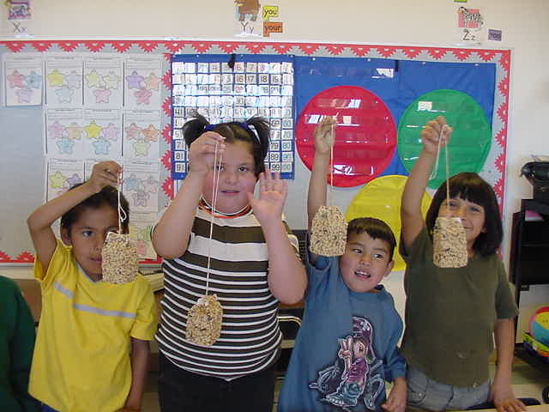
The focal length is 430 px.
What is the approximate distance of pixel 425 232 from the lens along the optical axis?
1253 mm

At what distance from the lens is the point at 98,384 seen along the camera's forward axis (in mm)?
1129

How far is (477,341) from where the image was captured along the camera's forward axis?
1.24 m

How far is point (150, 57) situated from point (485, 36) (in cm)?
194

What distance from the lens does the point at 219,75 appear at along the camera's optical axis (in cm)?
240

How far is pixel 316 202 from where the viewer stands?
1.14m

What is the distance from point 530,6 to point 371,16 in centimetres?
98

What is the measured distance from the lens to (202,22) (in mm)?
2369

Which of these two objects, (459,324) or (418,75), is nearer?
(459,324)

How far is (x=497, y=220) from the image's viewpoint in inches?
50.2

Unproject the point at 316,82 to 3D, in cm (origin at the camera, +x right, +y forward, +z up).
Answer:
(24, 245, 71)

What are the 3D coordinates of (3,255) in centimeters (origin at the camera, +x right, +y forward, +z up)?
(-155, 245, -28)

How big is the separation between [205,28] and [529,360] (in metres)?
2.61

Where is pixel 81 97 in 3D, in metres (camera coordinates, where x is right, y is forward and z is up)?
(-1.07, 2.38, 0.60)

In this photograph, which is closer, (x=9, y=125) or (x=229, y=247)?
(x=229, y=247)

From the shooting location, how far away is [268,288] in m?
1.08

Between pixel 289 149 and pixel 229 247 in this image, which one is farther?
pixel 289 149

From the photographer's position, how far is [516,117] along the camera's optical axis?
261cm

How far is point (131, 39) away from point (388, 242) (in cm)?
189

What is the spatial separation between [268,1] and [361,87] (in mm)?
712

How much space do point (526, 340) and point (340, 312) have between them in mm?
1953
